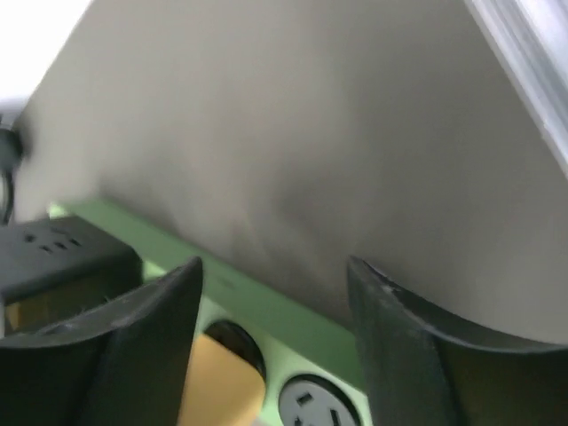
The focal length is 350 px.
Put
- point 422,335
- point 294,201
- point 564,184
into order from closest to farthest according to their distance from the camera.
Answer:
point 422,335
point 564,184
point 294,201

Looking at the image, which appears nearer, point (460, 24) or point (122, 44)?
point (460, 24)

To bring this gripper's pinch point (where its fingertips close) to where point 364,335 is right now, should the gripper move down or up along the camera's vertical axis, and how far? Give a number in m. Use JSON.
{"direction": "down", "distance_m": 0.022}

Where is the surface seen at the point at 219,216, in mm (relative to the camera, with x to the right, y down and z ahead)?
(-35, 0, 189)

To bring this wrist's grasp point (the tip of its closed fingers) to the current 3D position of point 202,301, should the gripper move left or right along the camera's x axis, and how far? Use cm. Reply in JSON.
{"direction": "left", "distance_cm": 3.3}

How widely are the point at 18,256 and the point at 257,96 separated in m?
0.131

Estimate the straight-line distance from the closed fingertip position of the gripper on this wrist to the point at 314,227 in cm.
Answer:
2.6

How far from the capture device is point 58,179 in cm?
26.5

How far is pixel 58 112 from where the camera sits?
252mm

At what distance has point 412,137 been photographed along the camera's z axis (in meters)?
0.136

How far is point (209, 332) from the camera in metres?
0.157

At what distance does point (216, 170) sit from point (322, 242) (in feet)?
0.229

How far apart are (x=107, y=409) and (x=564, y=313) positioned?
0.140 metres

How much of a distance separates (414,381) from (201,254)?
0.138m

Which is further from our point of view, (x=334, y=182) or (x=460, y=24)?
(x=334, y=182)

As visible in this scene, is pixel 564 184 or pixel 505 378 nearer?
pixel 505 378

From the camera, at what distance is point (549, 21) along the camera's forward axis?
111 millimetres

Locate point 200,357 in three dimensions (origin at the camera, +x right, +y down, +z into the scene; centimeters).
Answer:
(-3.5, 5.8, 14.3)

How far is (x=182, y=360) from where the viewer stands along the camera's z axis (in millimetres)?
116

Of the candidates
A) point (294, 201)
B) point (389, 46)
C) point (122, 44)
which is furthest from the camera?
point (122, 44)

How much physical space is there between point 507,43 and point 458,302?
0.308ft

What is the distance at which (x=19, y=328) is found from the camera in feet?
0.443

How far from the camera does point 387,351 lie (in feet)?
0.316

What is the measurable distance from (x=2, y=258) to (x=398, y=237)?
6.70 inches

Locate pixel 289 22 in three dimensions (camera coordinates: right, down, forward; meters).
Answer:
(0.003, -0.086, 0.154)

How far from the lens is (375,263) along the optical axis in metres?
0.149

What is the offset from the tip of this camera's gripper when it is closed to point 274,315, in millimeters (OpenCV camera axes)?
(0, 24, 5)
